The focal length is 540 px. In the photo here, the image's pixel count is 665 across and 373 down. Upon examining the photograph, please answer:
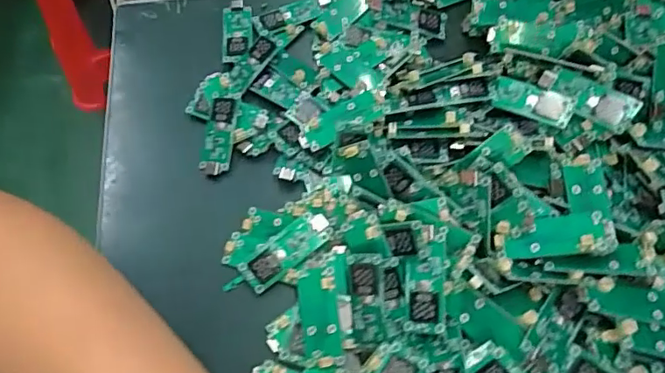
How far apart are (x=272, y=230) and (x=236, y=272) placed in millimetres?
30

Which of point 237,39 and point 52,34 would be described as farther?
point 52,34

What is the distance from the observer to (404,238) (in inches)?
10.54

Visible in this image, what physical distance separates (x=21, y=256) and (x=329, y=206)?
0.152 metres

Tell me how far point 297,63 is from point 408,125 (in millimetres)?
85

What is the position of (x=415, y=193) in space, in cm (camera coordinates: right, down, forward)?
(4.1, 0.4, 28.1)

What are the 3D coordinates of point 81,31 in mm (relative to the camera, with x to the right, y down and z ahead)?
(-507, -313, 1069)

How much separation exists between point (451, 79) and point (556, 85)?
0.181ft

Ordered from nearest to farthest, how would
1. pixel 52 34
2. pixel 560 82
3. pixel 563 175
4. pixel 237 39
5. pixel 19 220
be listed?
pixel 19 220, pixel 563 175, pixel 560 82, pixel 237 39, pixel 52 34

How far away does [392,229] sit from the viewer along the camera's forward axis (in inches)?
10.64

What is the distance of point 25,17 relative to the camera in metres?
1.357

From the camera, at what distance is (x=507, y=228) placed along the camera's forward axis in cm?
27.5

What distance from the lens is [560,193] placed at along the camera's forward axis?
28.2cm

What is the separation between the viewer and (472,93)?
31.7 cm

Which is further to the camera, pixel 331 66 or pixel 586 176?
pixel 331 66

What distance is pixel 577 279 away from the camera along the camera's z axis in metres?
0.268

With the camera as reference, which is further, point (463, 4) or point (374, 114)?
point (463, 4)

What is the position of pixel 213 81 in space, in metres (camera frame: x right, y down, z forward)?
(-0.073, -0.065, 0.333)

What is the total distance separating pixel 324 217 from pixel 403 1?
0.155 m

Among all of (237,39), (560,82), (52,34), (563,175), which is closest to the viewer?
(563,175)

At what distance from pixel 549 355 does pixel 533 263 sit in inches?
1.80

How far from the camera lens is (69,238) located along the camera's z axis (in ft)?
0.827

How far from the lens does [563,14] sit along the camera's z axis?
13.67 inches
